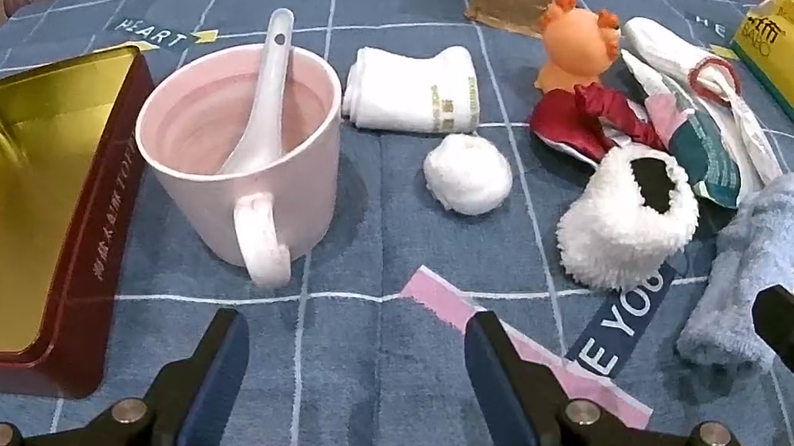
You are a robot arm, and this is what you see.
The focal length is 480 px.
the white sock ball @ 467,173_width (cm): 4.5
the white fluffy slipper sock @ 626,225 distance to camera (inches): 7.5
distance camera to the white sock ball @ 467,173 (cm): 23.4
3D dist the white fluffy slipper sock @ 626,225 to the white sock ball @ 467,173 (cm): 8.3
